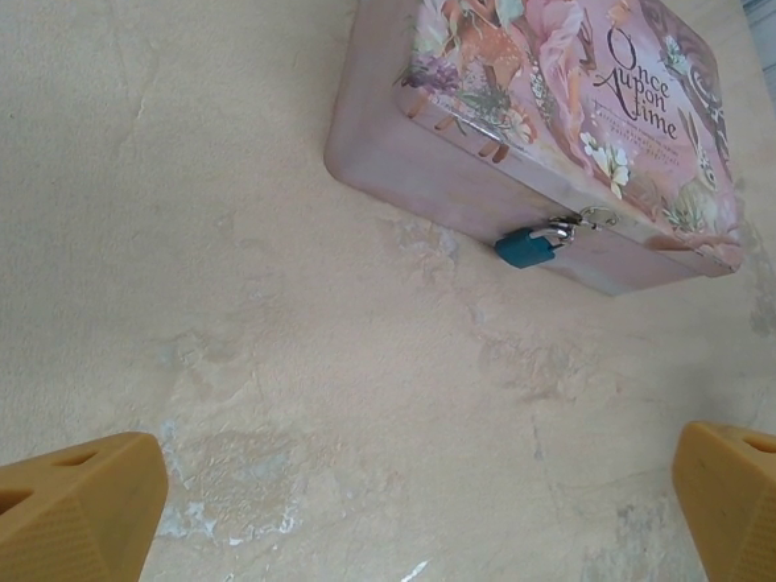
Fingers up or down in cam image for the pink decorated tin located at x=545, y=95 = up
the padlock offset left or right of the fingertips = 0.064 m to the right
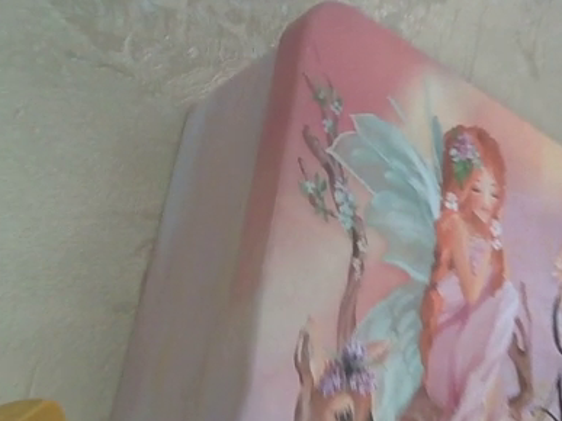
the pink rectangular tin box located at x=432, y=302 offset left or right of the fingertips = 0.026 m to the right
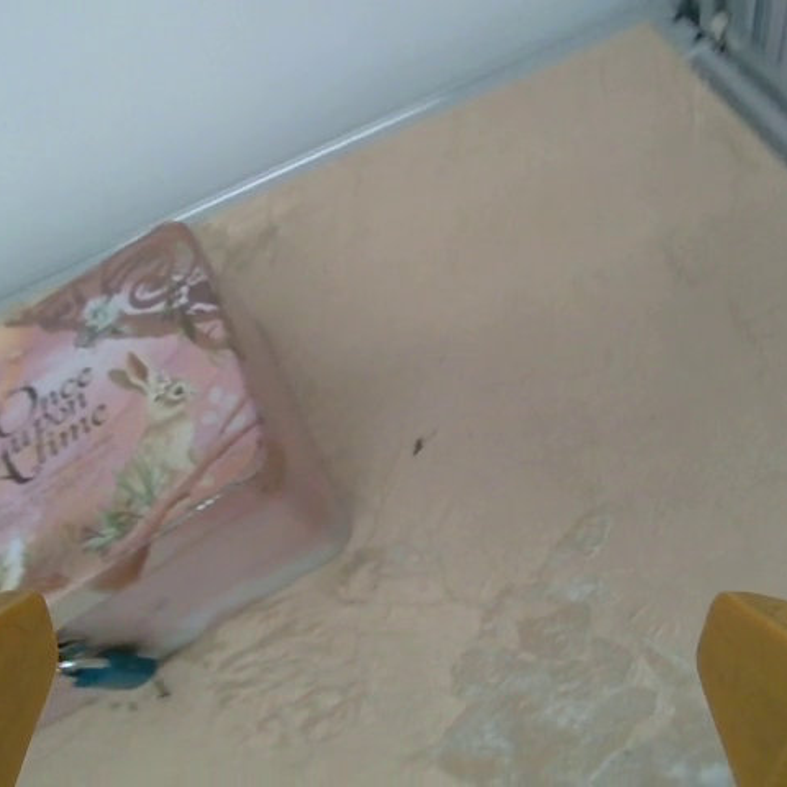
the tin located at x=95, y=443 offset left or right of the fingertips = 0.118 m to the left
